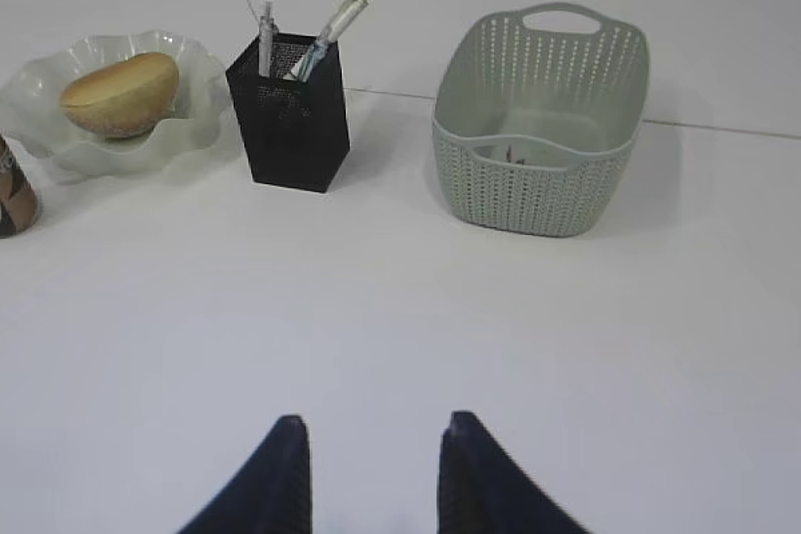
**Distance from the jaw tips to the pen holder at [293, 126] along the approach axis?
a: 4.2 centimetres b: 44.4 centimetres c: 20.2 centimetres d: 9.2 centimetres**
b: 44.4 centimetres

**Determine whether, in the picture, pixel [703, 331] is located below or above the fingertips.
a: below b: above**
b: above

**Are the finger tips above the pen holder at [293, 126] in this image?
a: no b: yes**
a: no

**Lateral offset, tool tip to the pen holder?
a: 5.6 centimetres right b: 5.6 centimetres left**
b: 5.6 centimetres left

